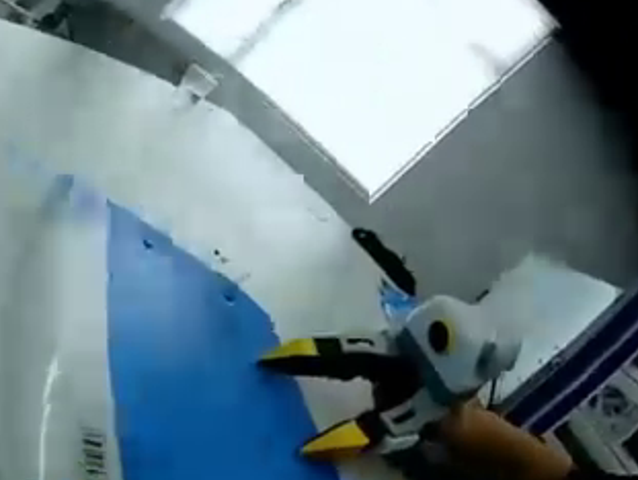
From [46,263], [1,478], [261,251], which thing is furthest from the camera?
[261,251]

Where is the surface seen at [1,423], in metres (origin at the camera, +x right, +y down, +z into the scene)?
(-0.120, 0.064, 0.120)

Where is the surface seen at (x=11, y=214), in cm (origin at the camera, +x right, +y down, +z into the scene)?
(-18.7, -2.6, 22.0)

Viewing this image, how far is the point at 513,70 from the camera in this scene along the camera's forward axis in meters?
2.323

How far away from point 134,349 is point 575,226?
9.105 feet

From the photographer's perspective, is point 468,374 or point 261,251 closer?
point 468,374

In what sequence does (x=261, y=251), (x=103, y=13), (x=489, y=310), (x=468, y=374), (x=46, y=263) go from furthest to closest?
(x=103, y=13)
(x=489, y=310)
(x=261, y=251)
(x=468, y=374)
(x=46, y=263)

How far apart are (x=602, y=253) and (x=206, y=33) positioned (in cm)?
282.7

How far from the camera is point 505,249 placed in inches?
96.50

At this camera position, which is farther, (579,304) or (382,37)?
(382,37)

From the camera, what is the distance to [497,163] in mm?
2405

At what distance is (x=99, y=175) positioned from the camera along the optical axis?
0.362 metres

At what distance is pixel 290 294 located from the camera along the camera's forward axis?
20.72 inches

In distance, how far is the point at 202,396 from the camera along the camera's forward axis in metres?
0.233

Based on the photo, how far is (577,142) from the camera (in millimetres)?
2332

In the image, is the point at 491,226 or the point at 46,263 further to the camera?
the point at 491,226

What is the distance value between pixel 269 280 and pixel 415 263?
2.113 metres

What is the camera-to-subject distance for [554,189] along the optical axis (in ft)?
7.816

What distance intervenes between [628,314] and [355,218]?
6.126ft

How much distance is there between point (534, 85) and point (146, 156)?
254.0 centimetres

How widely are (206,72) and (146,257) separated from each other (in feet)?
2.957

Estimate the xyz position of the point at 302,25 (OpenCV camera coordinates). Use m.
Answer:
(-0.061, -1.321, 2.419)

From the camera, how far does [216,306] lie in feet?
1.095
